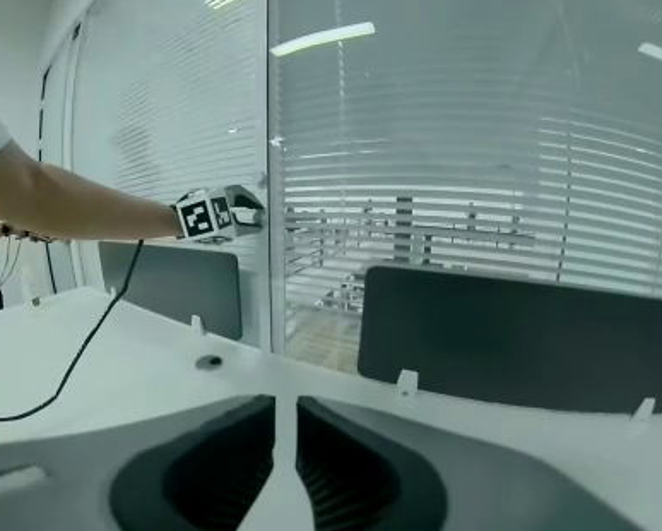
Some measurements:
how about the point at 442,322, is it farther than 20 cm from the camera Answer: Yes
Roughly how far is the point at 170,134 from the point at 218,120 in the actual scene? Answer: 19.9 cm
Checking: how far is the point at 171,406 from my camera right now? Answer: 39.2 cm
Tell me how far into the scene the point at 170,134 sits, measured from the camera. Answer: 62.9 cm
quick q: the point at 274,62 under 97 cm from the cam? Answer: Yes
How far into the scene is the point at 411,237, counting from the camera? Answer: 48.5 cm
